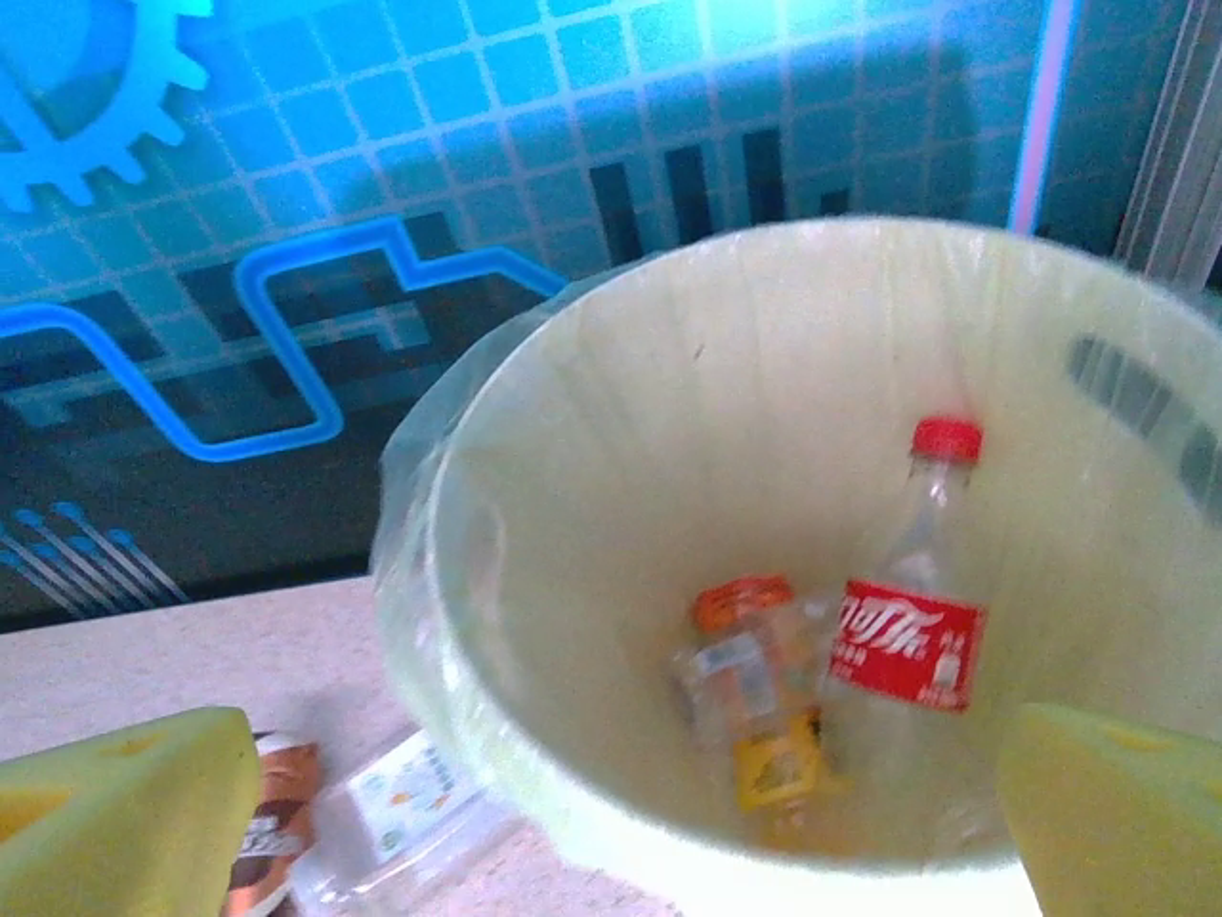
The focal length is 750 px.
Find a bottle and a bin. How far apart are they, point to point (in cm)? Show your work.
Bottle: pixel (902, 744), depth ≈ 33.5 cm
Bin: pixel (694, 430), depth ≈ 39.1 cm
Offset across the image ≈ 16.9 cm
Depth offset = 39.1 - 33.5 = 5.6 cm
Straight-line distance = √(offset across the image² + depth offset²) = √(16.9² + 5.6²) = 17.8 cm
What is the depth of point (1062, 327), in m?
0.285
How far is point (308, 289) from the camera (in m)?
0.465
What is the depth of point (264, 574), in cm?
66.2
